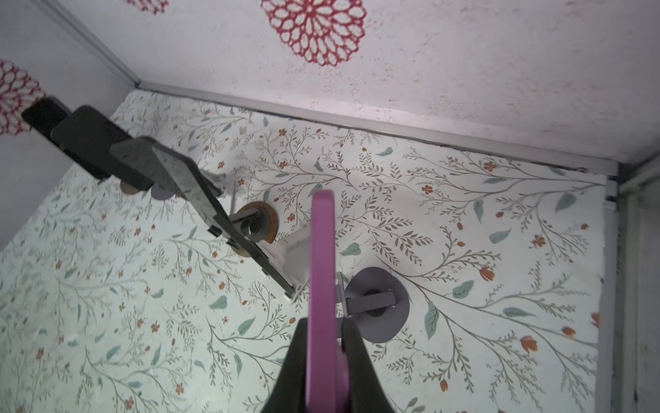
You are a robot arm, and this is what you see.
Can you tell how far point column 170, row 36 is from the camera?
0.510 meters

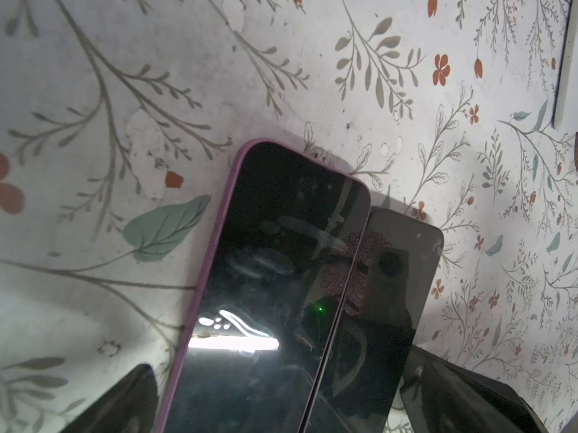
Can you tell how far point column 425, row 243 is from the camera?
0.168 meters

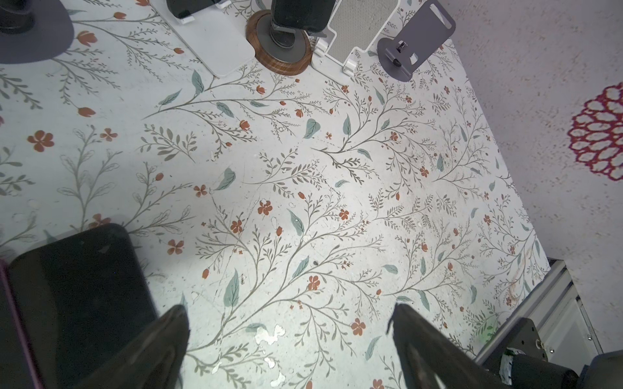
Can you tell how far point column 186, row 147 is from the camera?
0.225 meters

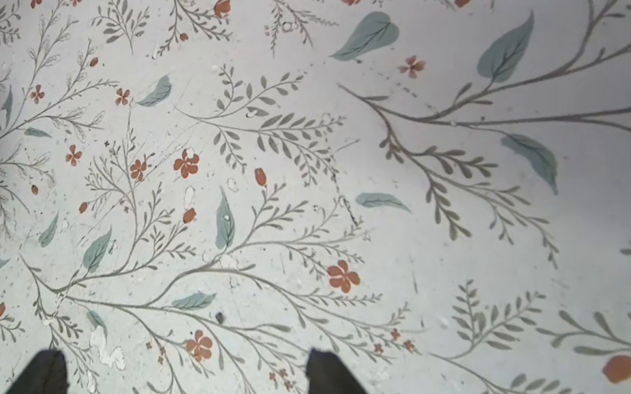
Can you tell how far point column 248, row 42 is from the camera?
0.262 meters

